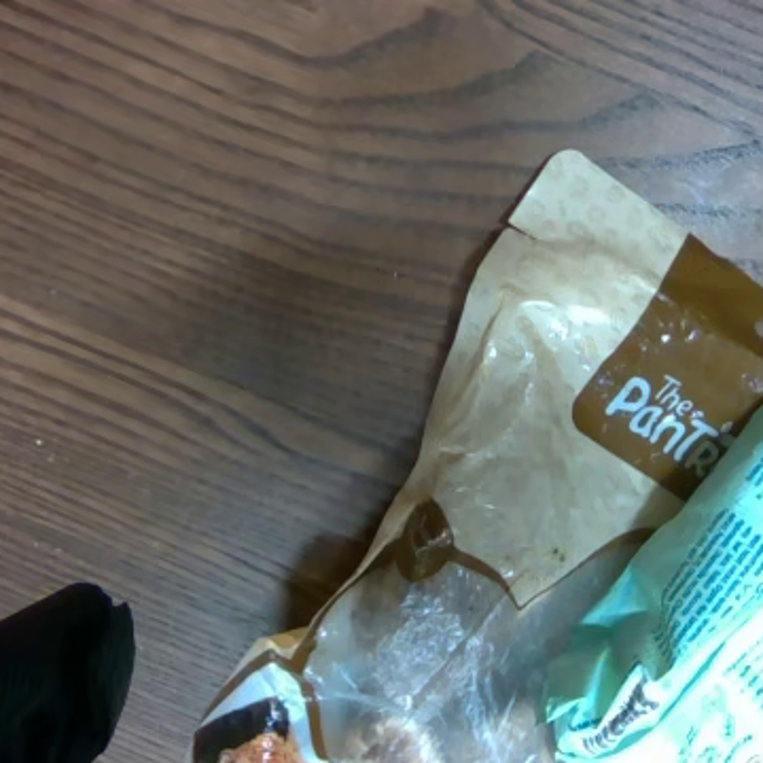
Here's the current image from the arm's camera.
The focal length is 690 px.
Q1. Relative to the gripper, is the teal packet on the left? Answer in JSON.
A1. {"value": false}

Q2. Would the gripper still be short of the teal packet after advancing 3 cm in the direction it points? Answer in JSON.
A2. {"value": true}

